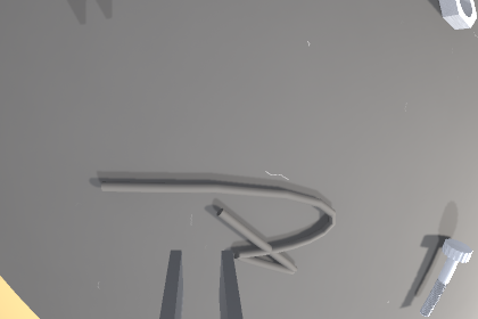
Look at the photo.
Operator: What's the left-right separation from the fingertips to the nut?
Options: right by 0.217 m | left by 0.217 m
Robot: right by 0.217 m
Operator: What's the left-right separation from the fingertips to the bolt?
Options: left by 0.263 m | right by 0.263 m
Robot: right by 0.263 m
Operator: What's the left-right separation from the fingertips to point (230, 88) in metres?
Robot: Right by 0.017 m.
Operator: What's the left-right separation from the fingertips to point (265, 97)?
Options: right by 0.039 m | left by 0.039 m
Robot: right by 0.039 m
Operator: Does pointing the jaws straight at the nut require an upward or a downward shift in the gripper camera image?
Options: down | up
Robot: up
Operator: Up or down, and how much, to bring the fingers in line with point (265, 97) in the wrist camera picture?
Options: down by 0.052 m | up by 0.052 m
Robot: up by 0.052 m
